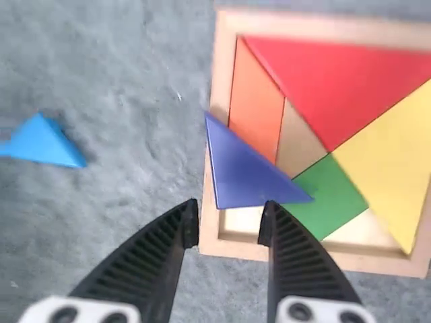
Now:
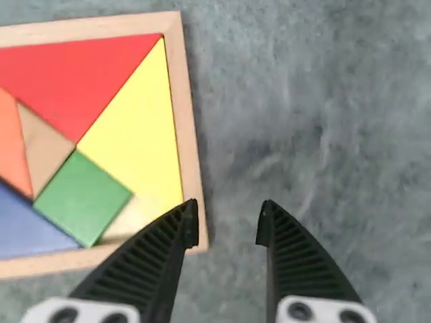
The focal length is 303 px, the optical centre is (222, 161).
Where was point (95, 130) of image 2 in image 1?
[354, 140]
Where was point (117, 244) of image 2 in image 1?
[338, 250]
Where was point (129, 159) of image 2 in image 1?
[378, 176]
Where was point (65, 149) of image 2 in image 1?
[319, 153]
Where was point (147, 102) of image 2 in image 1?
[415, 122]
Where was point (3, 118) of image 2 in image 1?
[268, 112]
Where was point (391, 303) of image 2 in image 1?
out of view
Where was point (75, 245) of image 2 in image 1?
hidden
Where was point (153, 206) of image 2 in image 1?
[387, 224]
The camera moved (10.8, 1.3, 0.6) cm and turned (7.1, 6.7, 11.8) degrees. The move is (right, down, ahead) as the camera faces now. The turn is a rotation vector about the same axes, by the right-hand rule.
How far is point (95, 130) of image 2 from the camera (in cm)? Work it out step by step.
Match in image 1: (354, 140)
Lens distortion: small
With the camera's turn undone = (354, 140) rotated by (-7.1, -6.7, -11.8) degrees = (310, 156)
Shift in x = 310 − 95 = 215 px
Pixels from centre = 310 − 222 = 88 px
Depth = (focal length × move right − pixels from centre × move ahead) / shift = (303 × 10.8 − 88 × 0.6) / 215 = (3272.4 − 52.8) / 215 = 3219.6 / 215 = 15.0 cm
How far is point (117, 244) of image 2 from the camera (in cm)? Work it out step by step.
Match in image 1: (338, 250)
Lens distortion: small
With the camera's turn undone = (338, 250) rotated by (-7.1, -6.7, -11.8) degrees = (322, 265)
Shift in x = 322 − 117 = 205 px
Pixels from centre = 322 − 222 = 100 px
Depth = (focal length × move right − pixels from centre × move ahead) / shift = (303 × 10.8 − 100 × 0.6) / 205 = (3272.4 − 60) / 205 = 3212.4 / 205 = 15.7 cm
